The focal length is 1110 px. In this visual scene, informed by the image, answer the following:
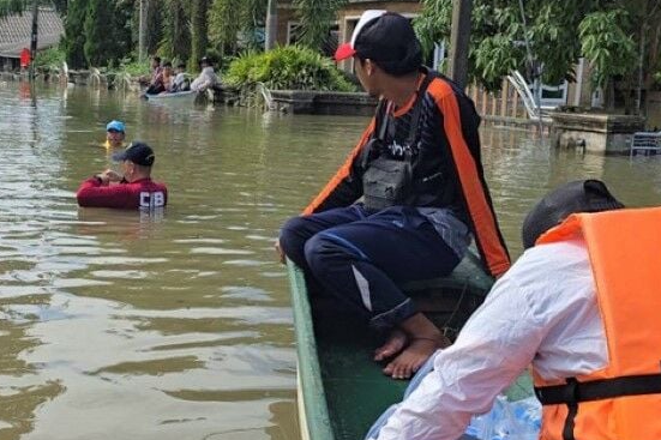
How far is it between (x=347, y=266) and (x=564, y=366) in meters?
2.43

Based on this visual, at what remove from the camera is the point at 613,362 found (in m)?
2.46

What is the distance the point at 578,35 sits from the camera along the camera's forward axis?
2267 cm

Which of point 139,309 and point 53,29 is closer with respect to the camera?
point 139,309

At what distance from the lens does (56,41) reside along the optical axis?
6518 centimetres

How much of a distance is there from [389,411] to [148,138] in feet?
55.6

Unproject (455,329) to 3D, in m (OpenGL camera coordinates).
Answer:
(0.64, -0.56, -5.72)

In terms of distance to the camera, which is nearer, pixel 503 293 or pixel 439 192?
pixel 503 293

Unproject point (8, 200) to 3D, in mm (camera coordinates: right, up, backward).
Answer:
(-3401, 205, -11577)

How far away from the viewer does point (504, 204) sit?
13304mm

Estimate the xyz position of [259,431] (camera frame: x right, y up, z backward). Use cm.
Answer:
(-34, -101, -522)

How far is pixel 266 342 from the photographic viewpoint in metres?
6.68

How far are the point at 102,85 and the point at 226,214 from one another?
32827 millimetres

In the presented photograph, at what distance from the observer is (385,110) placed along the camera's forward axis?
5.26m

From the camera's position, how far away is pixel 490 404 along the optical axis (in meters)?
2.69

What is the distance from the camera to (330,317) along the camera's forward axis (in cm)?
567

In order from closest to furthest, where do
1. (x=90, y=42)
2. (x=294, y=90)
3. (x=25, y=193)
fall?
(x=25, y=193) < (x=294, y=90) < (x=90, y=42)

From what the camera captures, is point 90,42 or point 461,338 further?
point 90,42

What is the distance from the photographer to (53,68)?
53.5 m

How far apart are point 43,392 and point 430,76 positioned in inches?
96.8

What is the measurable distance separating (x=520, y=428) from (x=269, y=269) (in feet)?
16.6

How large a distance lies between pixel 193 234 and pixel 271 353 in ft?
12.3

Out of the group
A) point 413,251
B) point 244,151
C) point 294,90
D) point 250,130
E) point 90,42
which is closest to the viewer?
point 413,251
